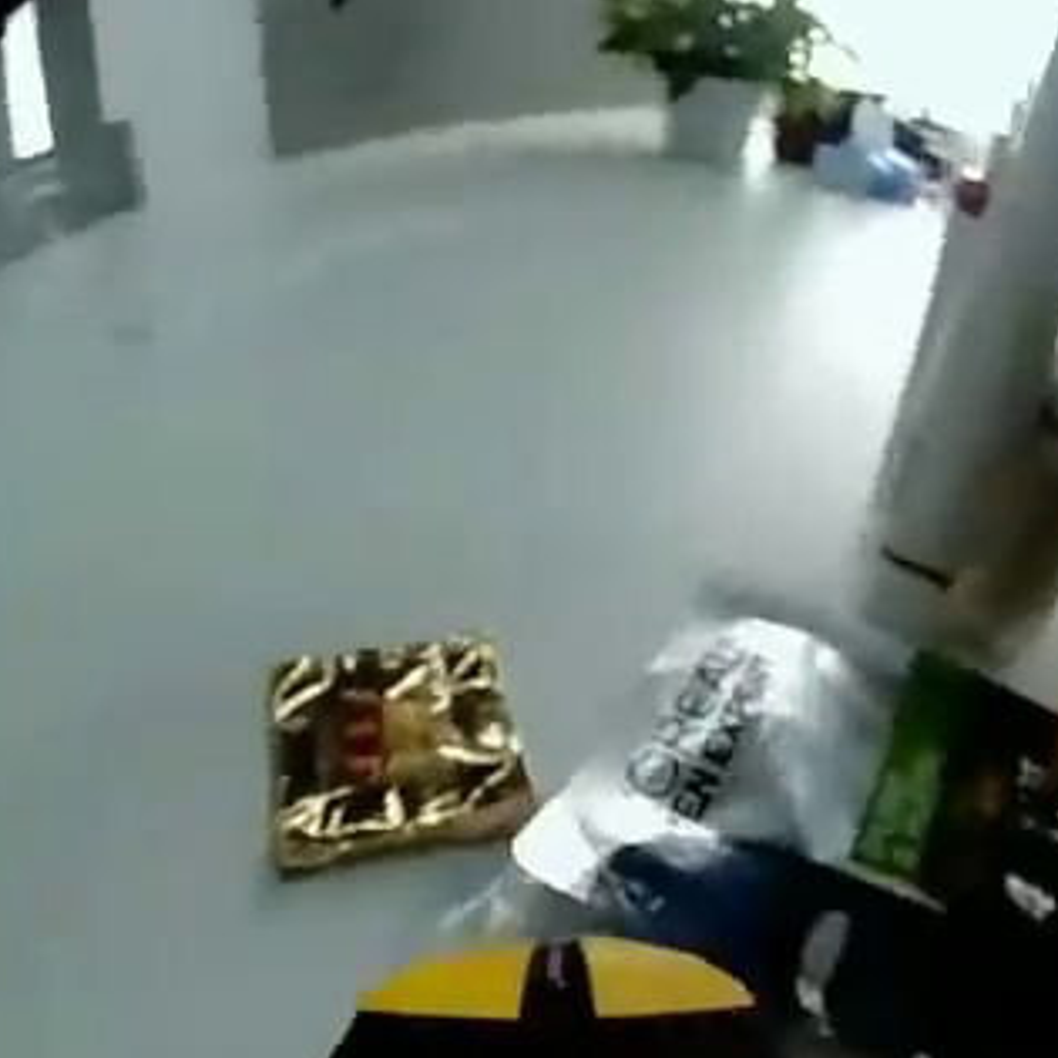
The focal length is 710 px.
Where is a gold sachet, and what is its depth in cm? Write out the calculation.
Position in the image: (387, 747)
Edges: (272, 770), (513, 726)
Apparent size = sqrt((513 - 272)^2 + (770 - 726)^2) = 245 px
Real size ≈ 6.1 cm
Distance = focal length * real size / apparent size = 710 * 6.1 / 245 = 17.7 cm
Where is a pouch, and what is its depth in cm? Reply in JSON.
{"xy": [918, 871], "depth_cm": 14.0}
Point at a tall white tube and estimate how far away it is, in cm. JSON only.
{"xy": [1002, 347], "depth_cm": 11.8}
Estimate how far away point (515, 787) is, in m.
0.162
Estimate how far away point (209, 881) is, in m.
0.146
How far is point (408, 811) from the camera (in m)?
0.158
